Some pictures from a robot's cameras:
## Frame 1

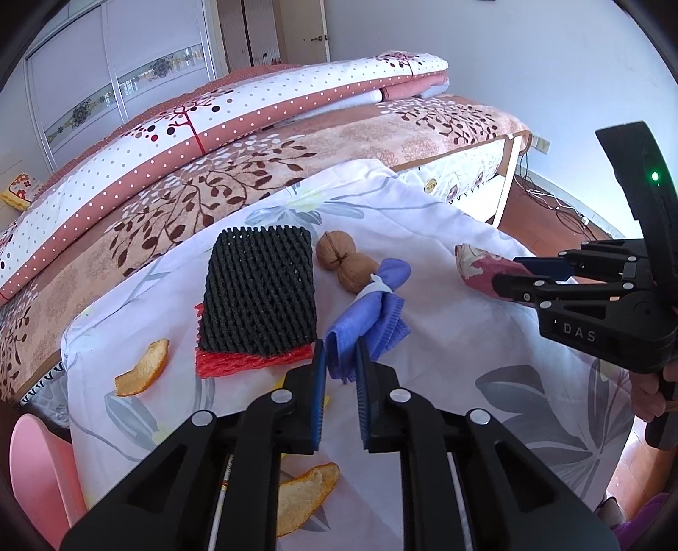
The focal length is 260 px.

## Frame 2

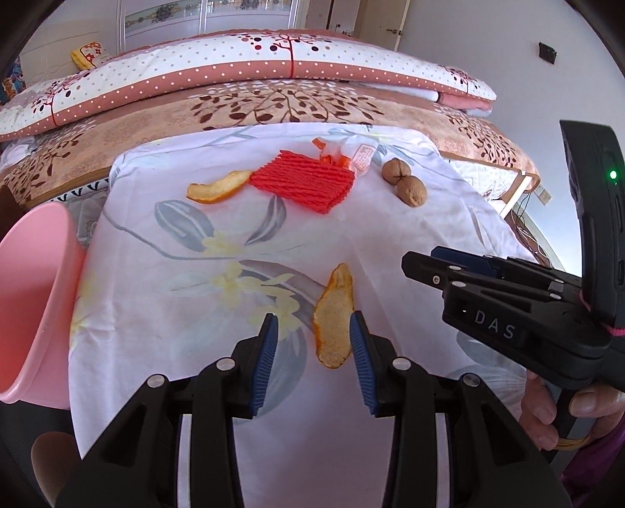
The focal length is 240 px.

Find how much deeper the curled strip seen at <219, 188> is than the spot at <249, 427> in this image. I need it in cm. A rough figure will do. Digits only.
10
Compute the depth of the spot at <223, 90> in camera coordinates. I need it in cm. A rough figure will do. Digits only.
37
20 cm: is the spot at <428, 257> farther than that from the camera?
no
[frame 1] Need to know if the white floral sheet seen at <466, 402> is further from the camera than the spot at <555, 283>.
yes
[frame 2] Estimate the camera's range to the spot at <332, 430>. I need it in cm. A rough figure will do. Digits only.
11
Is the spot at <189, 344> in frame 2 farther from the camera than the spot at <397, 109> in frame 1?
no
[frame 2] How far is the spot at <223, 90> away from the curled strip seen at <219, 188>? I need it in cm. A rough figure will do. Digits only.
33
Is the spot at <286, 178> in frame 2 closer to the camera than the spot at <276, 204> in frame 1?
yes
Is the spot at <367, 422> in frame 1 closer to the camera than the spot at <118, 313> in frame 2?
yes
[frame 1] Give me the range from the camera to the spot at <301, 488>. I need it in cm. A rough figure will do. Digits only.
11
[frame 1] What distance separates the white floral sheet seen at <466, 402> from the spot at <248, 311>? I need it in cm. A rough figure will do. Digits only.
16
